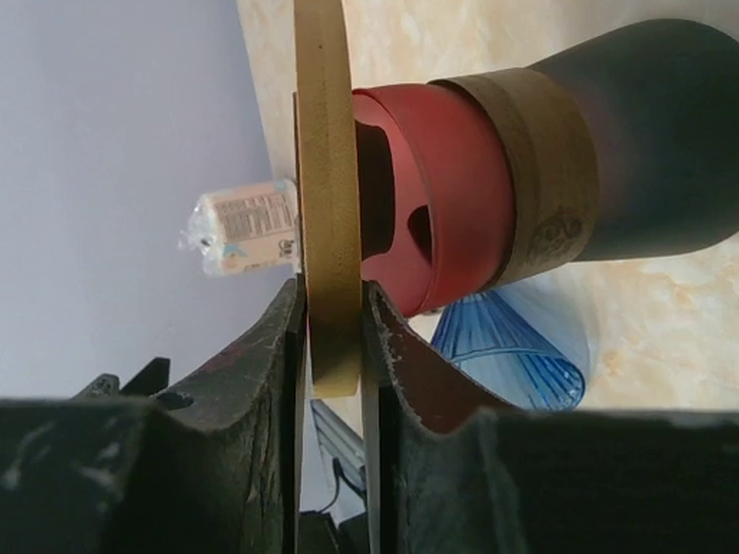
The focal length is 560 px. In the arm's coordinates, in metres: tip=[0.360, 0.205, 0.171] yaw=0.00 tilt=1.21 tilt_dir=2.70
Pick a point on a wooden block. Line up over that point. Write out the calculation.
Wooden block: at (335, 296)
Where the gripper would land: (438, 267)
Gap right in the picture ≈ 0.022 m (as if seen from straight overhead; perspective puts the point's pixel left of the landing spot)
Gap up in the picture ≈ 0.015 m (as if seen from straight overhead; perspective puts the point's pixel below the landing spot)
Picture right, in the arm's axes = (cos(yaw), sin(yaw)) = (cos(0.00), sin(0.00)) = (1.000, 0.000)
Picture up, in the arm's axes = (-sin(yaw), cos(yaw)) = (0.000, 1.000)
Move = gap right * picture right + gap up * picture up = 0.022 * (1.000, 0.000) + 0.015 * (0.000, 1.000) = (0.022, 0.015) m
Goal = tip + move = (0.360, 0.205) + (0.022, 0.015) = (0.382, 0.220) m
Distance to move = sqrt(0.022^2 + 0.015^2) = 0.027 m
Lined up before moving (within 0.02 m)? 0.027 >= 0.02, so no
